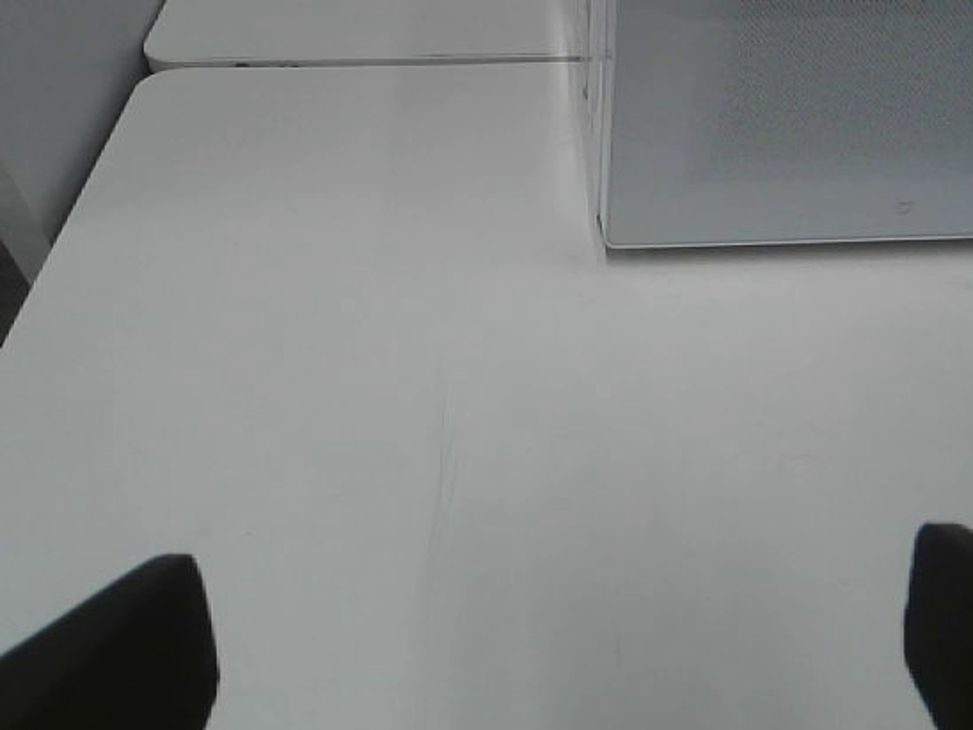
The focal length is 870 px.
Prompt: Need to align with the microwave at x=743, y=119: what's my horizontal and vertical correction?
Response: Go 10 cm to the right and 4 cm up.

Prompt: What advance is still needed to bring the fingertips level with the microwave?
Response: That'd be 40 cm.

